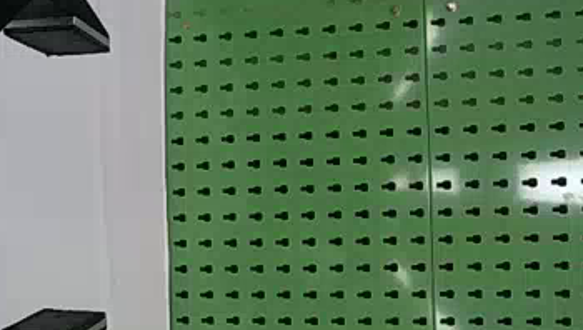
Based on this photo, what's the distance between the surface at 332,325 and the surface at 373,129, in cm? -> 34.2 cm
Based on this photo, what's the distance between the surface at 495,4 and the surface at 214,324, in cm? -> 72.9 cm
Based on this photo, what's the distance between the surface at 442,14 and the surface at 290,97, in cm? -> 29.4 cm
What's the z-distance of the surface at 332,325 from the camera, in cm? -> 60.0 cm
